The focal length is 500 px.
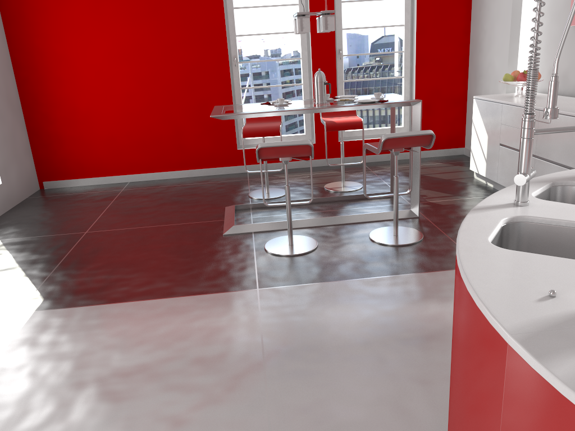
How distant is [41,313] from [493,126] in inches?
165

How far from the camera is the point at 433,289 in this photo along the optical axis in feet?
9.98

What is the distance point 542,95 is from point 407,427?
4083 mm

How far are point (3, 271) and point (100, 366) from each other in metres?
1.76

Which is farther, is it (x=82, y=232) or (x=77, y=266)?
(x=82, y=232)

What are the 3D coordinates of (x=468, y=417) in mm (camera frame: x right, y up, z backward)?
(451, -504, -1240)

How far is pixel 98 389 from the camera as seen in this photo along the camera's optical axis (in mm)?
2314

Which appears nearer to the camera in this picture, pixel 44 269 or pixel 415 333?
pixel 415 333

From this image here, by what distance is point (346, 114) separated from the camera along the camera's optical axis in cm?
535

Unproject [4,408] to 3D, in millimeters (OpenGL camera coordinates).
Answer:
(-1263, -864, -2225)

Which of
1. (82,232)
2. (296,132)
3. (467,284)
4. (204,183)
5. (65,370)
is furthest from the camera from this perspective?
(296,132)

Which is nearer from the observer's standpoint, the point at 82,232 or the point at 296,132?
the point at 82,232

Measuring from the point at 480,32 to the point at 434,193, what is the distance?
2.31m

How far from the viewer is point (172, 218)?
4.75 m

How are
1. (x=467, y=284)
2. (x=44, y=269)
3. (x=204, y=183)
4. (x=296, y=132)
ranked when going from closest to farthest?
(x=467, y=284)
(x=44, y=269)
(x=204, y=183)
(x=296, y=132)

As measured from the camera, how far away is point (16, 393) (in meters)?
2.32

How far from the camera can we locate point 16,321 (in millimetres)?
2986

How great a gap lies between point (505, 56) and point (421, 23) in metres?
1.16

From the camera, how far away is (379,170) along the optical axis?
6063 millimetres

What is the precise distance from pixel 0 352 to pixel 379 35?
209 inches

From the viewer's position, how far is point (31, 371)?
2.49m

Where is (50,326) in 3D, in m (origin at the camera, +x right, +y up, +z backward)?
(-1.38, -0.65, -2.90)

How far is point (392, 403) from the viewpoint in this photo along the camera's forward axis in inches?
82.7
